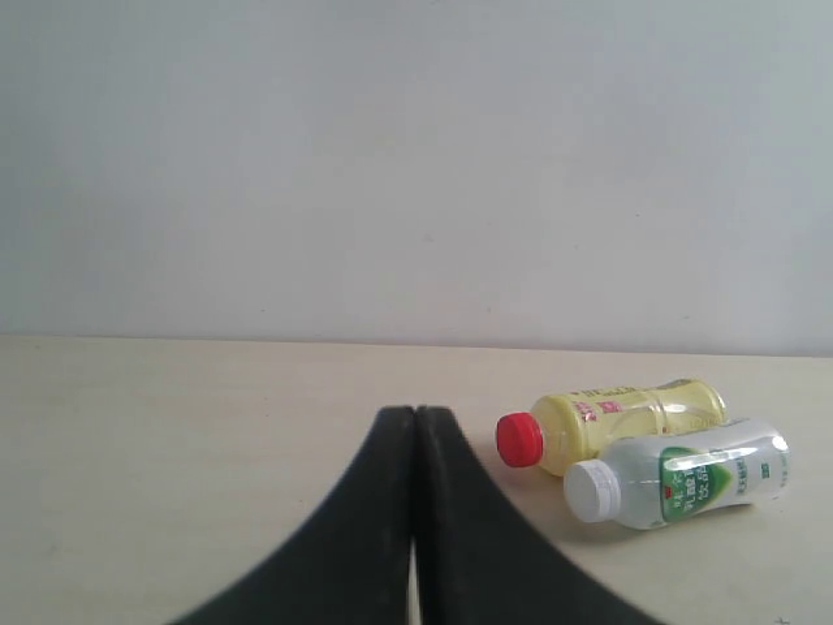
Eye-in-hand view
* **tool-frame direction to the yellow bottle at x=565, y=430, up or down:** down
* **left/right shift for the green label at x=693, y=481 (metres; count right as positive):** 0.191
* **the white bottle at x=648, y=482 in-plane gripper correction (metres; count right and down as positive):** (0.157, 0.207)
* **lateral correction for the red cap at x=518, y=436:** right
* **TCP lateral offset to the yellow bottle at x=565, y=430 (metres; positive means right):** 0.114
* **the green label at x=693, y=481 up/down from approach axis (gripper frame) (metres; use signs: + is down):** 0.212
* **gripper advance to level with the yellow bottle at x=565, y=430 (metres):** 0.318
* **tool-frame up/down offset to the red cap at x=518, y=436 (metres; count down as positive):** 0.210
